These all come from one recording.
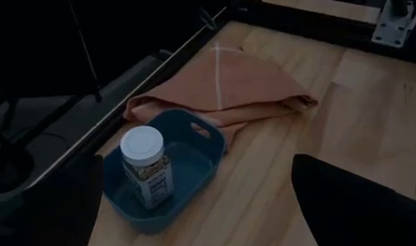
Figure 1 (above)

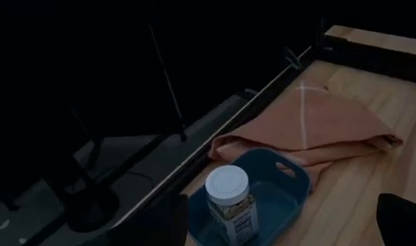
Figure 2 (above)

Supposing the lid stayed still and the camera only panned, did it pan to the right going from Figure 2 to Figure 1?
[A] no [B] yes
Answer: [B]
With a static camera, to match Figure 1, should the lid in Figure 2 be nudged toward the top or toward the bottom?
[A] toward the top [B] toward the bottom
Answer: [A]
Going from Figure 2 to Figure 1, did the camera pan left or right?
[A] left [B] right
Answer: [B]
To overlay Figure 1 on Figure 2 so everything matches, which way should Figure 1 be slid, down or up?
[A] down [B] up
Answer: [A]
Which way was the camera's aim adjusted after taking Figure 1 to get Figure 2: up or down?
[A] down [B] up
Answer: [B]
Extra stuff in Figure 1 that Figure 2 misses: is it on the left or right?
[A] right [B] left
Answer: [A]
